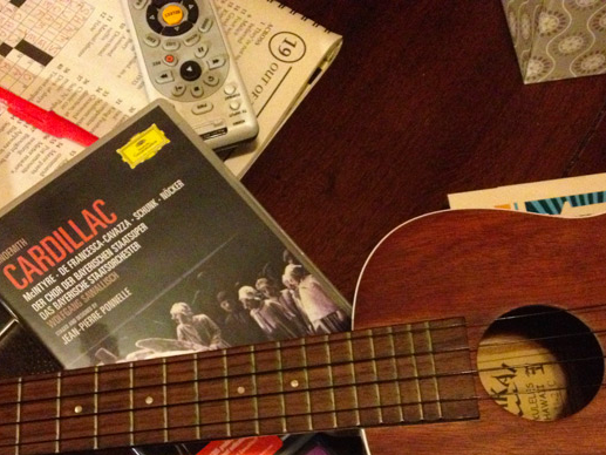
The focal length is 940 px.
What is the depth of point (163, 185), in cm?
47.5
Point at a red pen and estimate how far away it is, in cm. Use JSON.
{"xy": [5, 95], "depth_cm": 51.7}
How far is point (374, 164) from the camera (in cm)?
51.9
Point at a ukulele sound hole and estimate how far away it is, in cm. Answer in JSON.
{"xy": [540, 362], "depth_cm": 47.0}
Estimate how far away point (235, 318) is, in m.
0.463
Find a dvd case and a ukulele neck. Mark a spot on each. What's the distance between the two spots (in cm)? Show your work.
Dvd case: at (156, 278), depth ≈ 46.9 cm
Ukulele neck: at (189, 399), depth ≈ 43.0 cm
Difference in the image plane ≈ 6.2 cm
Depth difference = 46.9 - 43.0 = 3.9 cm
Total distance = √(difference in the image plane² + depth difference²) = √(6.2² + 3.9²) = 7.3 cm
